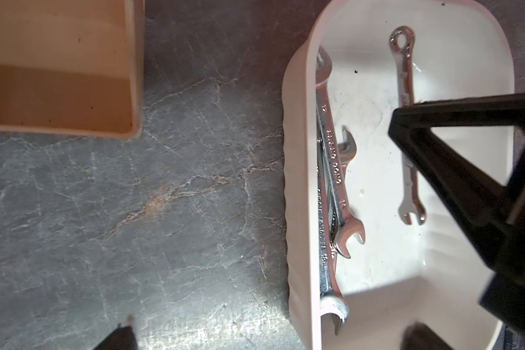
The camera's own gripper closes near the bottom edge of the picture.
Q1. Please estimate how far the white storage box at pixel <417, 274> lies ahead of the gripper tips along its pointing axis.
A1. 14.1 cm along the approach axis.

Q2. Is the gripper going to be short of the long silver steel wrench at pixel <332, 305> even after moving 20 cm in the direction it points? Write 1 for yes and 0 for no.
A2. 0

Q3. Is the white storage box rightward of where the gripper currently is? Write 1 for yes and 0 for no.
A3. 1

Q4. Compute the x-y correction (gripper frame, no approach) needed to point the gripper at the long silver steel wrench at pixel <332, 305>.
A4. Go 4.9 cm to the right and 10.1 cm down.

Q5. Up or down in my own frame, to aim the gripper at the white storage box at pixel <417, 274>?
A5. For pointing at the white storage box at pixel <417, 274>, the required vertical shift in the end effector's frame is down.

